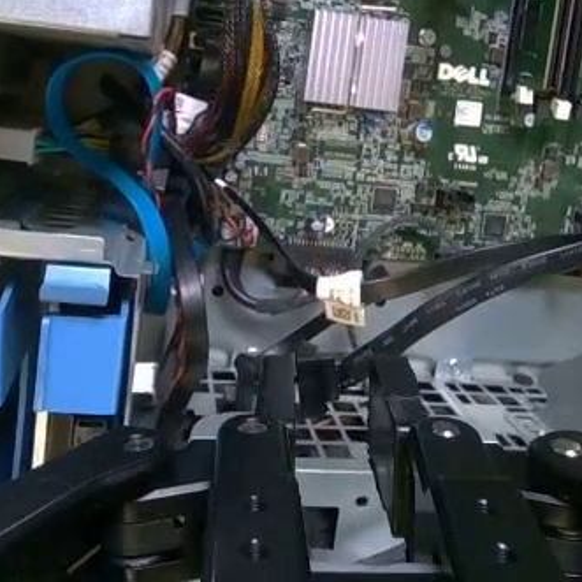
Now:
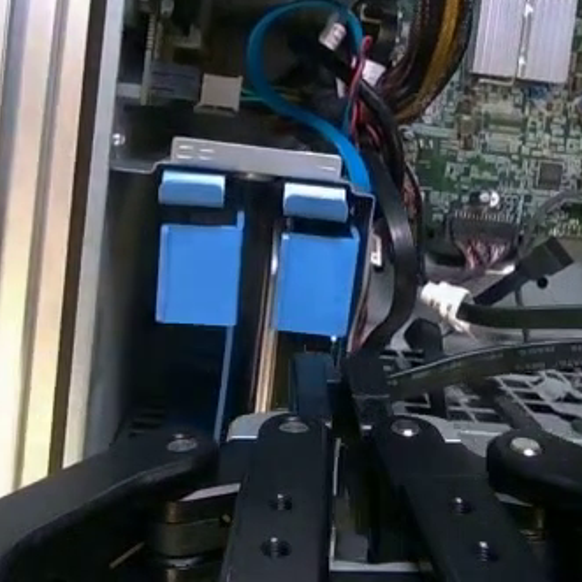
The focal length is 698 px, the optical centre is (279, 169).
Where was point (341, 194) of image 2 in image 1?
[105, 274]
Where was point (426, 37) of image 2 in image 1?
[232, 84]
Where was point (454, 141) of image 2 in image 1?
[289, 168]
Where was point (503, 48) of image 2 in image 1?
[335, 77]
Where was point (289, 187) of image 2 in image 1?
[51, 269]
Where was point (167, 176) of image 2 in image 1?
out of view
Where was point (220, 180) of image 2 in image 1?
out of view
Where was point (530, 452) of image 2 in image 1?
on the gripper
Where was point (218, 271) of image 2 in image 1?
out of view
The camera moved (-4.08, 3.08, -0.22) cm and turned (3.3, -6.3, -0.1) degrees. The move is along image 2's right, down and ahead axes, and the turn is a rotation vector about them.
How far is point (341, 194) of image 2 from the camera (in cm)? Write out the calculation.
Same point in image 1: (105, 274)
Lens distortion: small
With the camera's turn undone = (105, 274) rotated by (-3.3, 6.3, 0.1) degrees = (183, 313)
Parallax in x = 183 - 341 = -158 px
Pixels from centre = 183 - 279 = -96 px
Depth = (focal length * move right - pixels from centre * move ahead) / parallax = (698 * (-4.08) - (-96) * (-0.22)) / (-158) = (-2847.84 - 21.12) / (-158) = -2868.96 / (-158) = 18.2 cm
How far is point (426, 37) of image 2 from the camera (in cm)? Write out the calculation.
Same point in image 1: (232, 84)
Lens distortion: small
With the camera's turn undone = (232, 84) rotated by (-3.3, 6.3, 0.1) degrees = (309, 125)
Parallax in x = 309 - 426 = -117 px
Pixels from centre = 309 - 279 = 30 px
Depth = (focal length * move right - pixels from centre * move ahead) / parallax = (698 * (-4.08) - 30 * (-0.22)) / (-117) = (-2847.84 - (-6.6)) / (-117) = -2841.24 / (-117) = 24.3 cm
